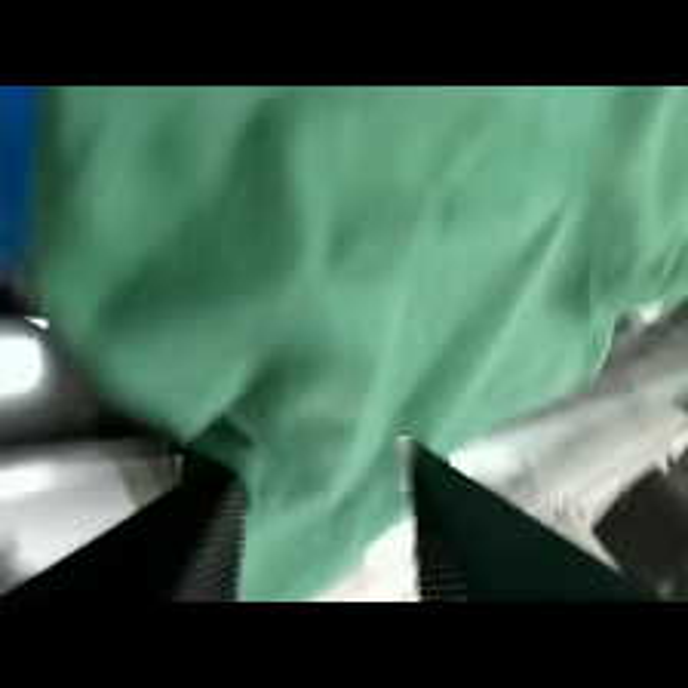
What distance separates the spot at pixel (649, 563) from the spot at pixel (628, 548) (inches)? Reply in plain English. Between the spot at pixel (649, 563) and the spot at pixel (628, 548), the distance is 0.8 inches.
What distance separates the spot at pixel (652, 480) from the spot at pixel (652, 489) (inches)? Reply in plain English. Between the spot at pixel (652, 480) and the spot at pixel (652, 489), the distance is 0.3 inches.
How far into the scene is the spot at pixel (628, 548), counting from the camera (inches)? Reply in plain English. Relative to the camera, the spot at pixel (628, 548) sits at a depth of 23.9 inches.
